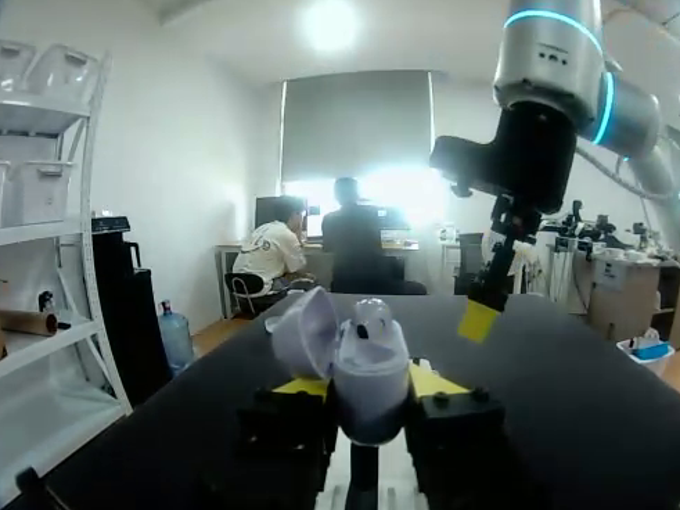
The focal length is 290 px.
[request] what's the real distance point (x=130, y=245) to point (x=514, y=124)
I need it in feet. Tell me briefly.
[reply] Straight-line distance, point (x=130, y=245) to point (x=514, y=124): 6 feet.
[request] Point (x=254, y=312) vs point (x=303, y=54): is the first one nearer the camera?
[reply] yes
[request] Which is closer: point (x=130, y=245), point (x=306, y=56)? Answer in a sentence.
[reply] Looking at point (x=130, y=245) and point (x=306, y=56), the camera sits closer to point (x=130, y=245).
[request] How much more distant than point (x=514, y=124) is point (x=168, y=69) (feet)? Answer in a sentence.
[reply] Relative to the camera, point (x=168, y=69) is deeper than point (x=514, y=124) by 5 feet.
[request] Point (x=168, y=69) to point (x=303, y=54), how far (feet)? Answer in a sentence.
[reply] The distance of point (x=168, y=69) from point (x=303, y=54) is about 4 feet.
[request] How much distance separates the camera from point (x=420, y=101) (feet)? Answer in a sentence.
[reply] From the viewpoint of this photo, point (x=420, y=101) is 8 feet away.
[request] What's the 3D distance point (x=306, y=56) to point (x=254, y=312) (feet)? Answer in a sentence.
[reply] Between point (x=306, y=56) and point (x=254, y=312), the distance is 8 feet.
